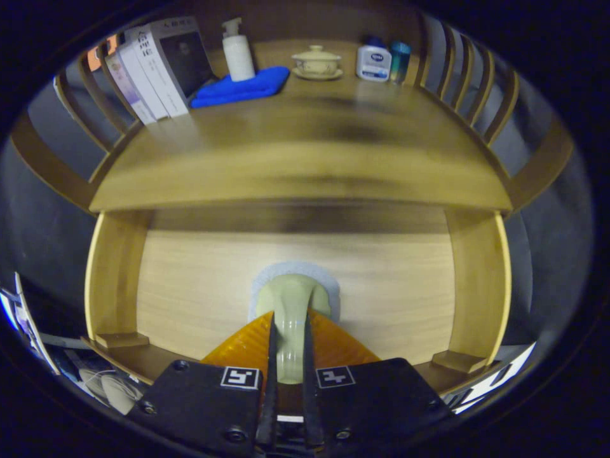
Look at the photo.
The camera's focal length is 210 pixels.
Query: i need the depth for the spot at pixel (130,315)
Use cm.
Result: ~20.0 centimetres.
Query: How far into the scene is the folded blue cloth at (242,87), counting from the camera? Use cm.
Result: ~21.1 centimetres.
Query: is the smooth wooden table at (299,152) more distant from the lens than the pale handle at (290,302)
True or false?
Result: True.
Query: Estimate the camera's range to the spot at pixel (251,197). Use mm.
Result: ~156 millimetres.
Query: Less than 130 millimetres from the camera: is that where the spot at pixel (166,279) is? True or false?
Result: False.
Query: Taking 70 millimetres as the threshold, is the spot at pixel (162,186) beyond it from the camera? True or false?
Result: True.
